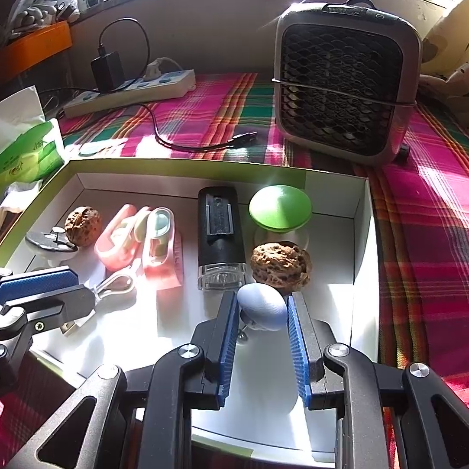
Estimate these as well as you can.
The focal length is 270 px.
Which way should I push the grey fan heater to get it farther from the pale blue round knob near column 263, row 305: left or right, from the camera's view?
(A) left (B) right
Answer: B
Reading the image line by line, starting at the top like a page of text, which of the grey fan heater or the pale blue round knob near column 263, row 305 comes earlier?
(A) the grey fan heater (B) the pale blue round knob
Answer: A
Suppose the green mushroom-shaped knob near column 280, row 207 is rotated so it points at the power strip. Does it then point left or right in the camera's view?
(A) right (B) left
Answer: B
From the camera's view, which side of the grey fan heater faces away from the power strip, right or left, so a sideways reach there won't hit the power strip?
(A) left (B) right
Answer: B
In pixel coordinates with the origin at the top-left and y increasing downward, which has the larger y value: the pale blue round knob near column 263, row 305 or the green mushroom-shaped knob near column 280, row 207?
(A) the green mushroom-shaped knob (B) the pale blue round knob
Answer: B
